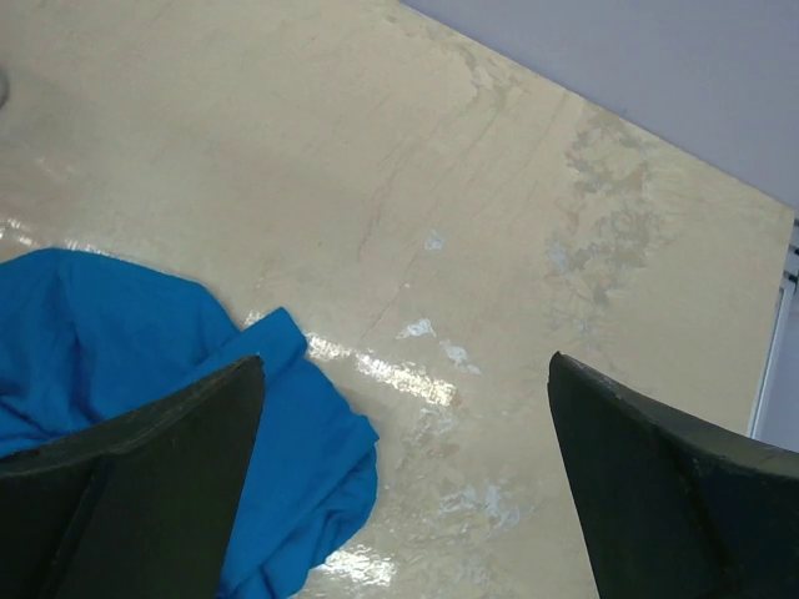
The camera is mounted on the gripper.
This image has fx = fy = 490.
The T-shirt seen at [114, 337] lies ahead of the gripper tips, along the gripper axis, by 0.112 meters.
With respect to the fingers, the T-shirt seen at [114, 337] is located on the left.
